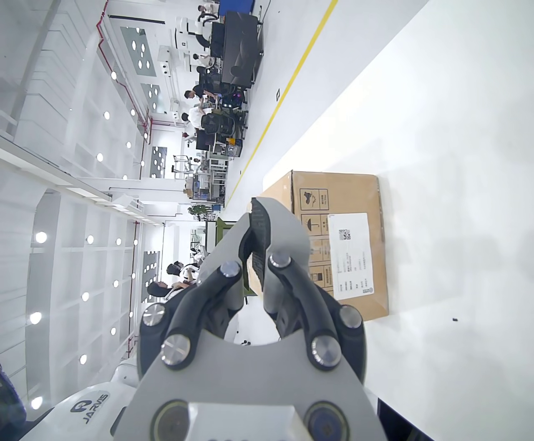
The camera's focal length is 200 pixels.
Operator: What is the length of the white label at (347, 230) at its widest or tallest, whichever is longer? In centimetres, please.
Robot: Somewhere around 12.9 cm.
Operator: what is distance of the white label at (347, 230) to the camera
In centimetres, please.
Robot: Somewhere near 30.8 cm.
